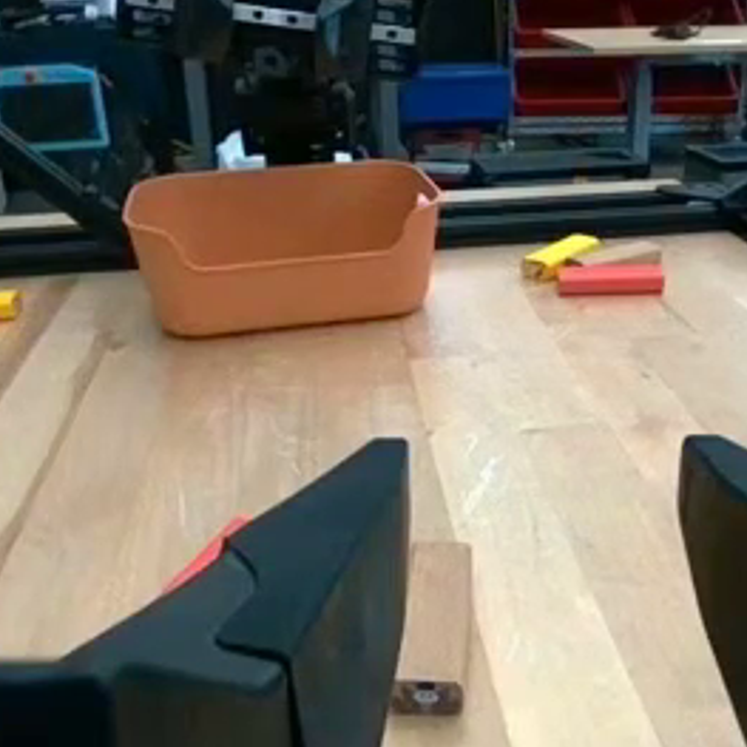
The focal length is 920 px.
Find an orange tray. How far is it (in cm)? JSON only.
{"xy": [276, 265], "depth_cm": 56.8}
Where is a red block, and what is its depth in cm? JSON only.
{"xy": [617, 279], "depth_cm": 64.8}
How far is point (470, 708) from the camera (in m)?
0.30
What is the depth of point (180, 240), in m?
0.68
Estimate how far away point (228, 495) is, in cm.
42.2
